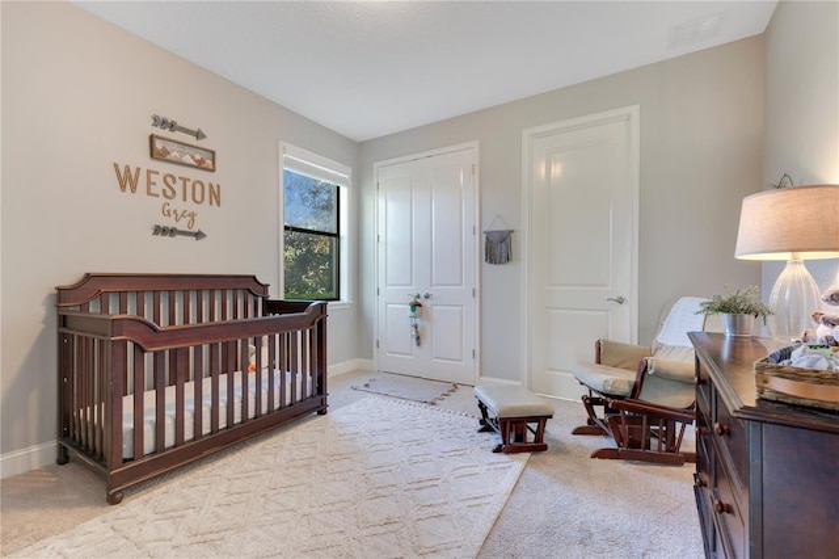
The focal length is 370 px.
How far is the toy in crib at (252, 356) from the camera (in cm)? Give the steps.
Edges: (252, 344), (251, 372)
Physical span ≈ 20.8 cm
Span in the image = √((252 - 251)² + (372 - 344)²) = 28 px
Distance from the camera = focal length · physical span / span in the image = 370 · 20.8 / 28 = 274.9 cm
